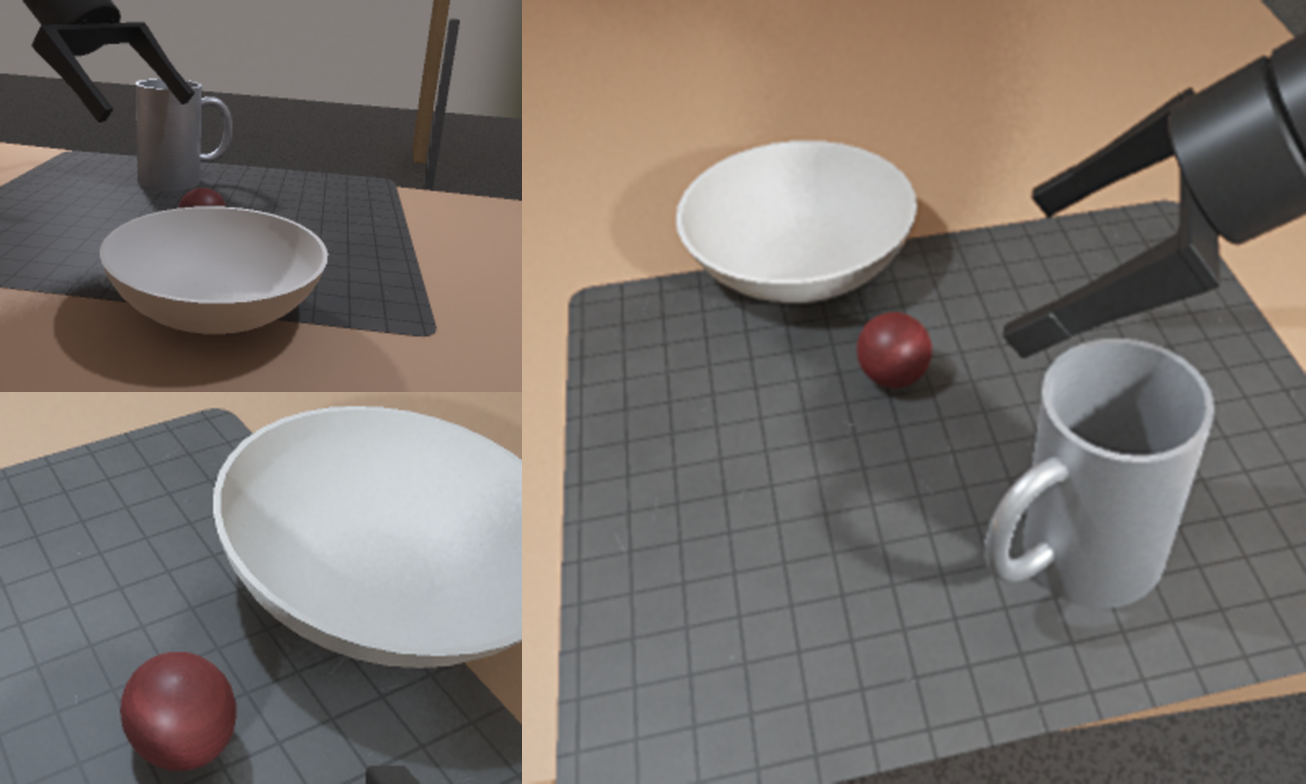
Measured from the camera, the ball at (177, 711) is 24.8 cm away.
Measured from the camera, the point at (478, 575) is 34.8 cm away.
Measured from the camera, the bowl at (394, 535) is 36.7 cm away.
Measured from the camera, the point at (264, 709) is 29.9 cm away.
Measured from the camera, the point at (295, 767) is 28.5 cm away.
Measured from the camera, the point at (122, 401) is 42.6 cm away.
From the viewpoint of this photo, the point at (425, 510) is 37.1 cm away.
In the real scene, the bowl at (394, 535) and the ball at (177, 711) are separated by 16.5 cm, point to point.
